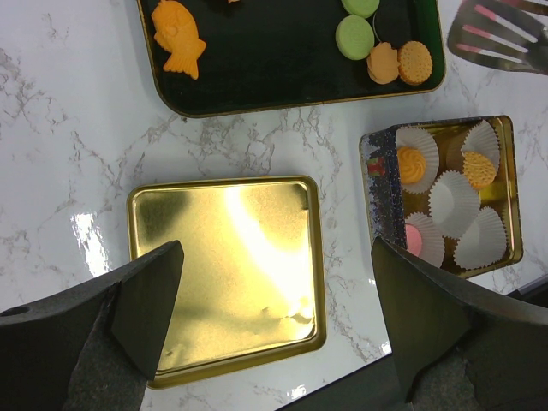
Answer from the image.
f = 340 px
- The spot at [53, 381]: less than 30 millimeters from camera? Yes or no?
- no
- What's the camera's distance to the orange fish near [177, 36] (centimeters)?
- 27.6 centimeters
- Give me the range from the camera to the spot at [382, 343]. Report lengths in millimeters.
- 383 millimeters
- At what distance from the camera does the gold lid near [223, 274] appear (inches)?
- 12.2 inches
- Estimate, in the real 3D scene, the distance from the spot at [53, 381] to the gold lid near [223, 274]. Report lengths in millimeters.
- 246 millimeters
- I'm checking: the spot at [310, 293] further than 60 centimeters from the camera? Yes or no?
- no
